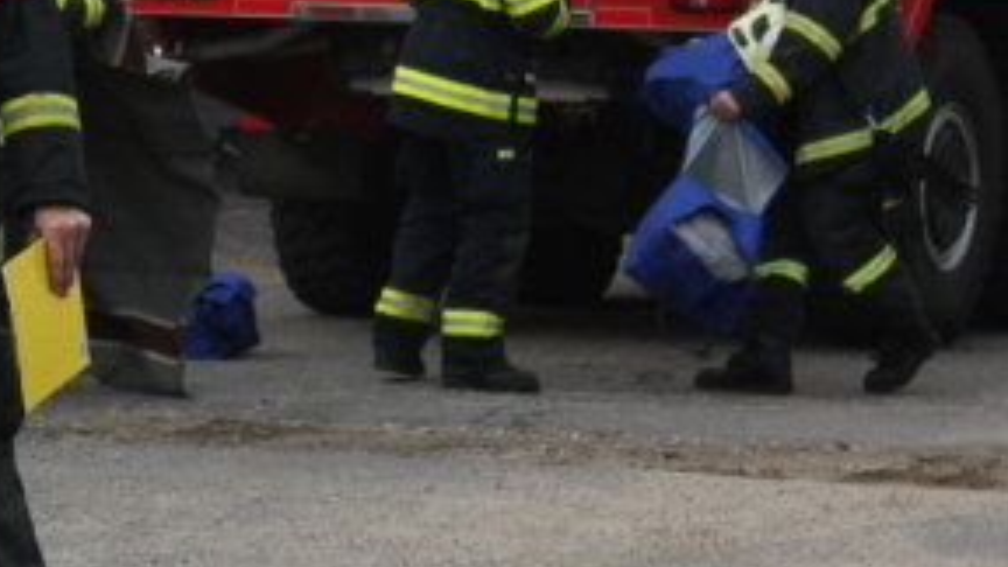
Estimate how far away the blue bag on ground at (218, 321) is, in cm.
1358.6
